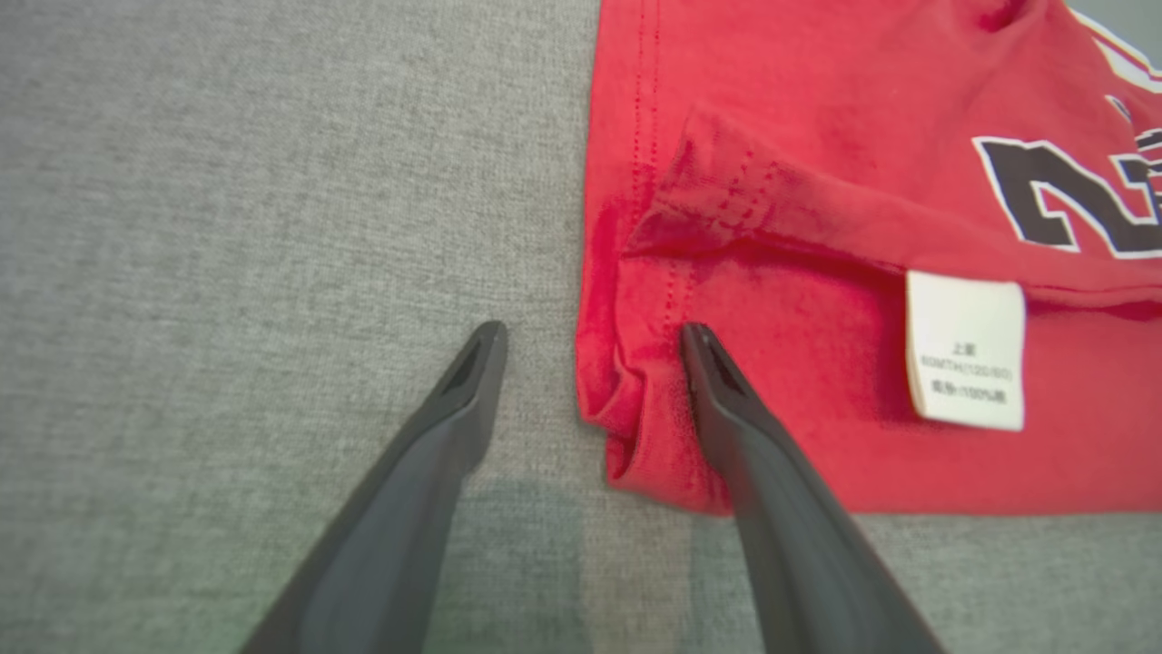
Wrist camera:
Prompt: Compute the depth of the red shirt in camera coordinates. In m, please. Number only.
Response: 0.090

